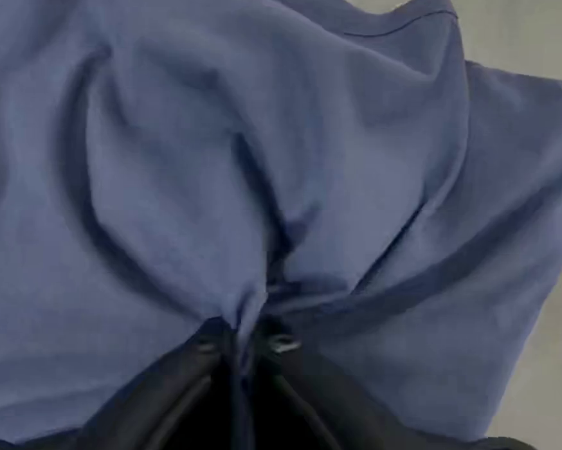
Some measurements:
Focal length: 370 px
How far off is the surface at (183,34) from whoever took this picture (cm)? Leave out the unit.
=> 12.1
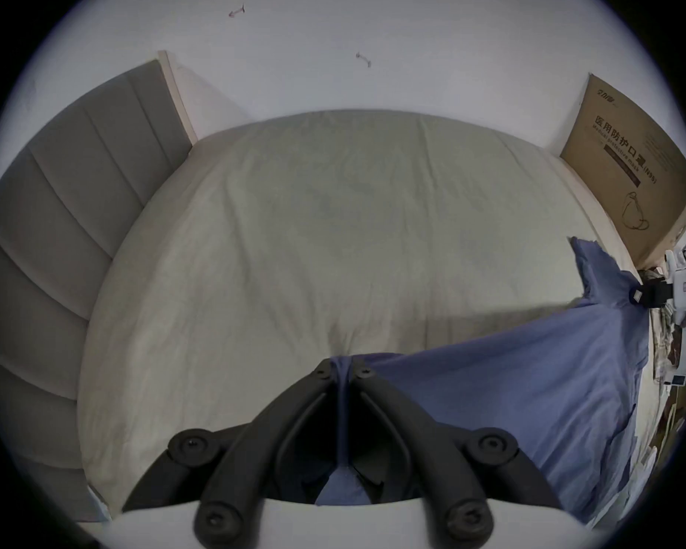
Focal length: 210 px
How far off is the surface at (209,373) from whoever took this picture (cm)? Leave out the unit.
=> 17.4
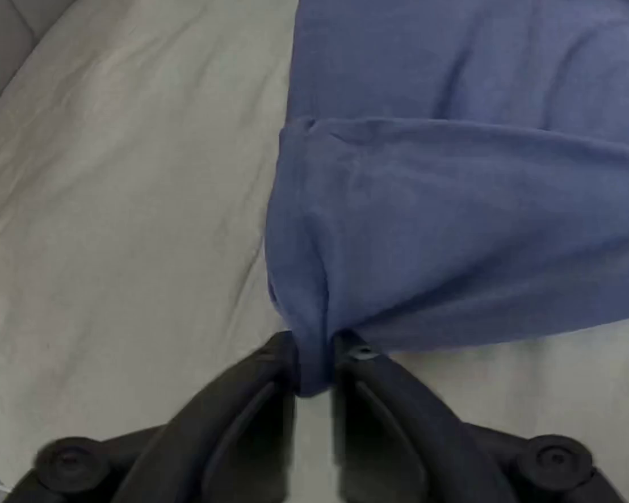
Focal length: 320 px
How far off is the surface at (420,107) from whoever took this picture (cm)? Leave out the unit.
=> 16.0
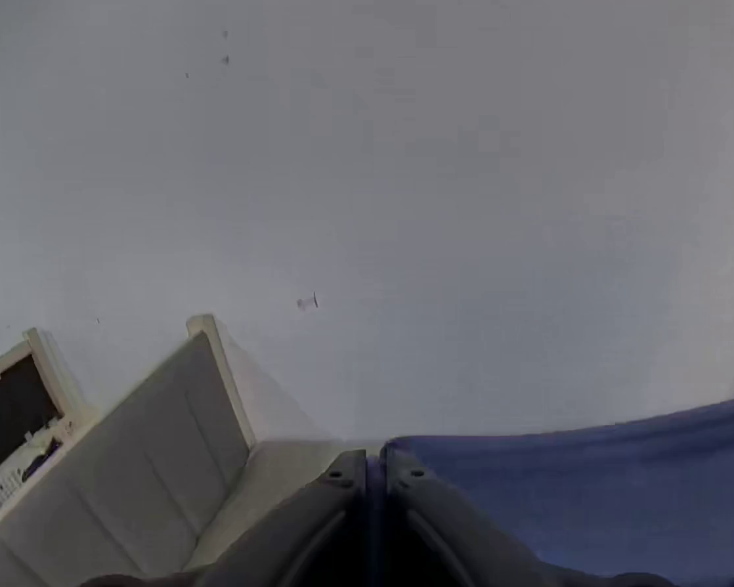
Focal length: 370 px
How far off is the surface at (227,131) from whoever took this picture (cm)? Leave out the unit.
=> 69.8
